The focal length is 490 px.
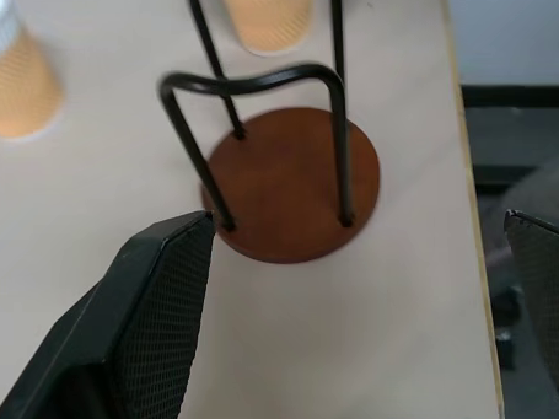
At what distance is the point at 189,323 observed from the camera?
0.09 metres

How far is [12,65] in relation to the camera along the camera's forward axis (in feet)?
0.97

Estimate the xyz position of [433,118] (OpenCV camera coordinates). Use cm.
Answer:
(9.4, -5.6, 29.0)

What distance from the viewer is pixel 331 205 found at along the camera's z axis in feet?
0.85

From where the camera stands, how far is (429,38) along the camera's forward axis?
0.33m

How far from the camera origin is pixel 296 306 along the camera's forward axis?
0.24m

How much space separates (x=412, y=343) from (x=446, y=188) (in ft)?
0.29

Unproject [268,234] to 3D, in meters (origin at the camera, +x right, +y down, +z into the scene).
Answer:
(-0.006, 0.013, 0.257)

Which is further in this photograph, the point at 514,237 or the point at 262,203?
the point at 262,203

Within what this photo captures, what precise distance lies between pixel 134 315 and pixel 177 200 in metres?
0.22

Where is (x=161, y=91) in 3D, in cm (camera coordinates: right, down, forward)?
(-4.4, -4.4, 18.2)

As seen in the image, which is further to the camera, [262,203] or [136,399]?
[262,203]

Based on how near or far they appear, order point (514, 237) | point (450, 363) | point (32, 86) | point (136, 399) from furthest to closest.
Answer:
point (32, 86) > point (450, 363) > point (514, 237) > point (136, 399)

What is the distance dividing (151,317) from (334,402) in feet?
0.55

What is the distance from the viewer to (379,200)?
0.26m

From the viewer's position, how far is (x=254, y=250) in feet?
0.83

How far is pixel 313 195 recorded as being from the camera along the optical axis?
265 mm

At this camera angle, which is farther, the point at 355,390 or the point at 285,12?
the point at 285,12

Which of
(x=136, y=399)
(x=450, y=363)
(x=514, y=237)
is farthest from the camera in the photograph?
(x=450, y=363)

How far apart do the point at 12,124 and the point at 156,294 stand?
0.976 ft

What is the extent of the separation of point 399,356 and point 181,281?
16.6 cm

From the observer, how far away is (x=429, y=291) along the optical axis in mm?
235

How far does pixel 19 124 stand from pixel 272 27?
7.01 inches
